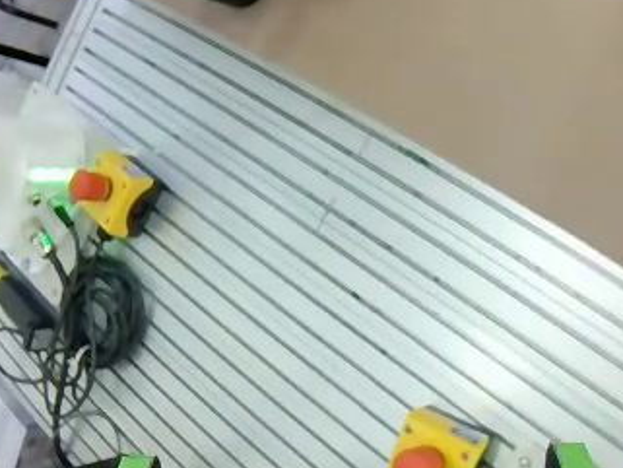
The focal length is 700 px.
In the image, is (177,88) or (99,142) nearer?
(177,88)

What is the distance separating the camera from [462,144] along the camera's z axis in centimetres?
51.7

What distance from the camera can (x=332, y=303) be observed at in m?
0.723

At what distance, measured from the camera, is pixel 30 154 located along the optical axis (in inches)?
32.75

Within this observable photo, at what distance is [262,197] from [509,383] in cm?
33.1

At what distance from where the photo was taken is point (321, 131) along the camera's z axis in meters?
0.740

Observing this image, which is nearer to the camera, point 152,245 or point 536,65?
point 536,65

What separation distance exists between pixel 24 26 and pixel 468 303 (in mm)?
2135

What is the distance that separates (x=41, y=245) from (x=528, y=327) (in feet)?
2.000

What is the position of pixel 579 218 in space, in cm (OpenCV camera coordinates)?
(18.7, -1.2, 47.0)

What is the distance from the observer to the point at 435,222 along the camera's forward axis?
67.0 cm

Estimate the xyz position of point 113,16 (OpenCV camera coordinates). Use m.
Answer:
(-0.275, -0.301, 0.920)

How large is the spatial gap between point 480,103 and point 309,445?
1.348 feet

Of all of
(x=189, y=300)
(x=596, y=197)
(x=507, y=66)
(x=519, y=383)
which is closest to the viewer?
(x=596, y=197)

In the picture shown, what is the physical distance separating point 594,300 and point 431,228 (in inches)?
6.73

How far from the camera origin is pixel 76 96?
3.110 ft

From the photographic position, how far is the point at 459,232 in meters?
0.657

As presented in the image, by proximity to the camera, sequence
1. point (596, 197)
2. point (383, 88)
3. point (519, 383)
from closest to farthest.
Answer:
point (596, 197)
point (383, 88)
point (519, 383)

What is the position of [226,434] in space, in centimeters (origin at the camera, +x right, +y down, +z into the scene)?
(-10.0, 23.0, 78.8)

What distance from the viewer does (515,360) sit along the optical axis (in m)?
0.621

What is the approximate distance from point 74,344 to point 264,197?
33.2 cm

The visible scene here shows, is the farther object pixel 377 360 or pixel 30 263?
pixel 30 263

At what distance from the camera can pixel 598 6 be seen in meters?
0.465
